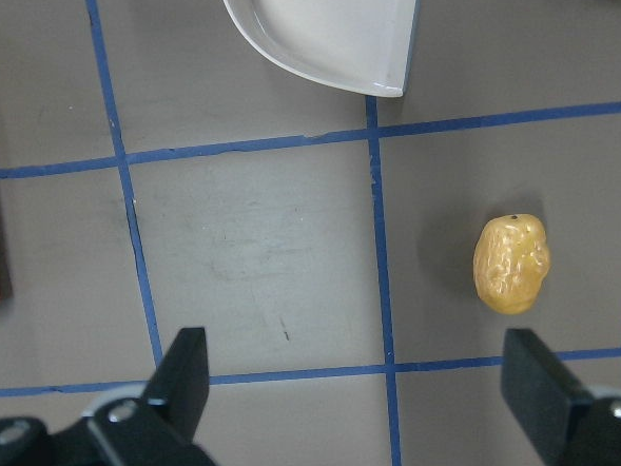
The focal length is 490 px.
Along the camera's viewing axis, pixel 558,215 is 45.2 centimetres out.
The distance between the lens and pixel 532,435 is 12.0 centimetres.
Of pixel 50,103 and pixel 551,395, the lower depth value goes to pixel 551,395.
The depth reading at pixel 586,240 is 45.4 centimetres.
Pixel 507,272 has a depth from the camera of 42.0 centimetres.
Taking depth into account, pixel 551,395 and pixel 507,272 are 33.0 centimetres apart.
